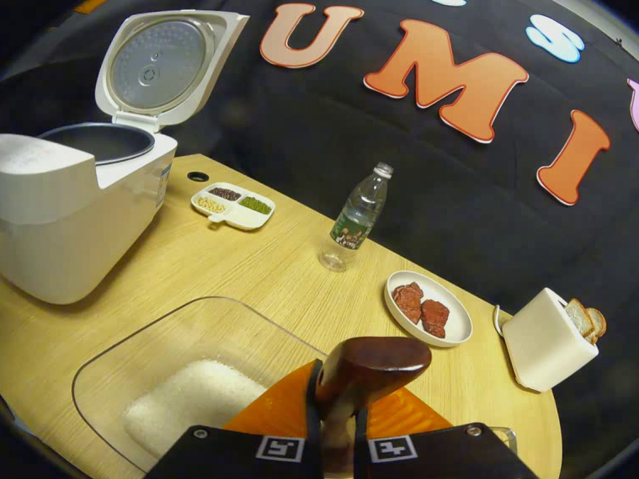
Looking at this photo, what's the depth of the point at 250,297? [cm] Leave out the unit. 36.9
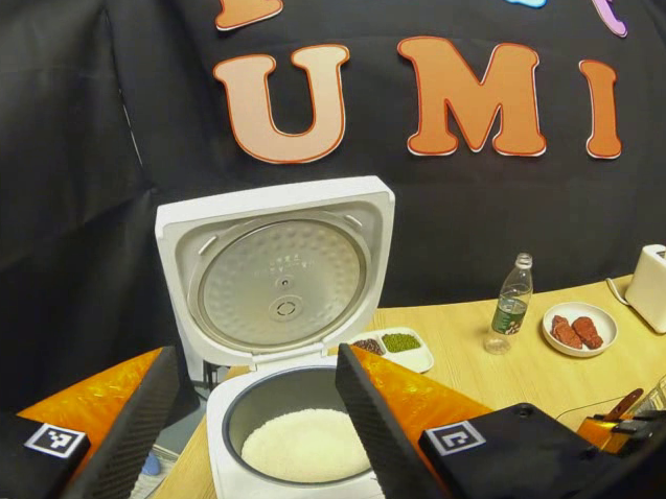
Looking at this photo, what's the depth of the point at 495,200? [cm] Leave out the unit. 74.2
